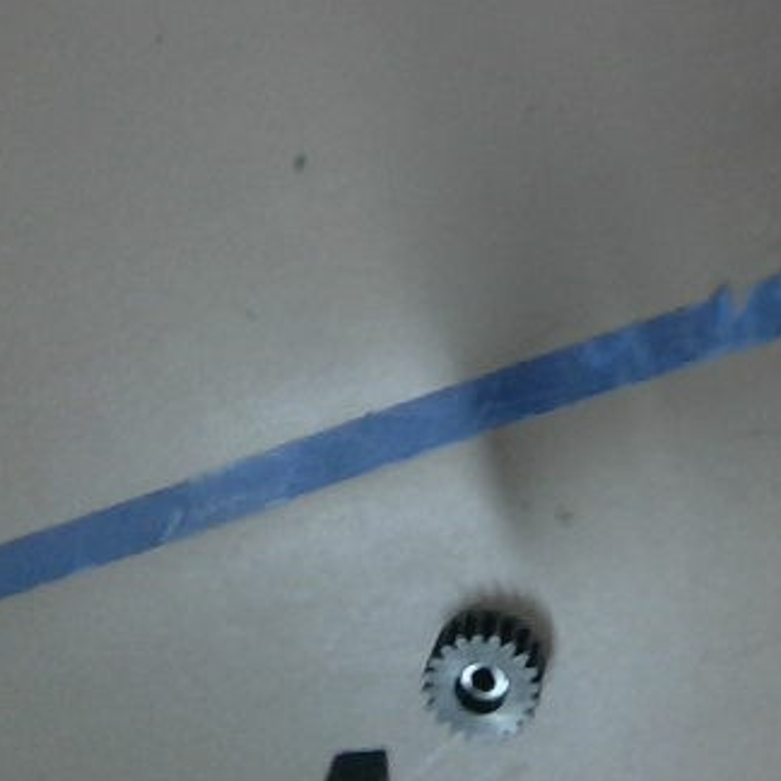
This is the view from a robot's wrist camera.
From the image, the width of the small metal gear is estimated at 0.021 meters.
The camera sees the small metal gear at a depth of 0.206 meters.
